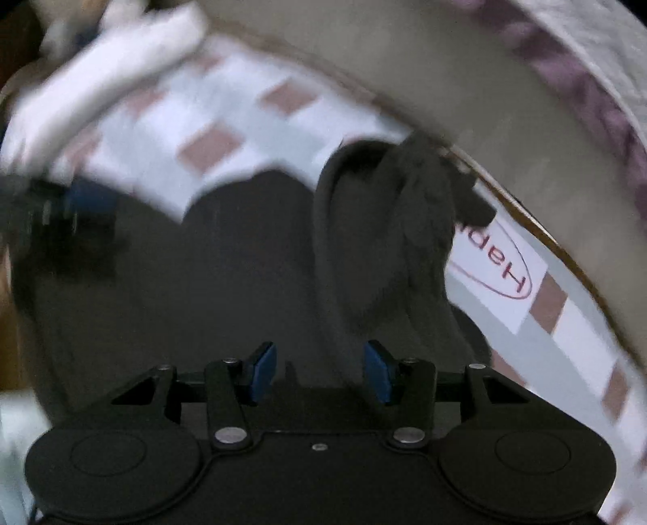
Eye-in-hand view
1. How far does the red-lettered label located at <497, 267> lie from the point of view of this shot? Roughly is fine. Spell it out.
two hundred eighty-seven millimetres
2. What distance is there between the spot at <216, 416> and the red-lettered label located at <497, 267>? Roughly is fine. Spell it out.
three hundred sixteen millimetres
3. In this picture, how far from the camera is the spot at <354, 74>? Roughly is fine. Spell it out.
three hundred fifty-three millimetres
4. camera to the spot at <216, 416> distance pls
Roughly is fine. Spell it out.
sixty-two millimetres
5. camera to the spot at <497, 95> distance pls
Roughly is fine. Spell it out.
two hundred thirty-two millimetres
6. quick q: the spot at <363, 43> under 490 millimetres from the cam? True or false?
true
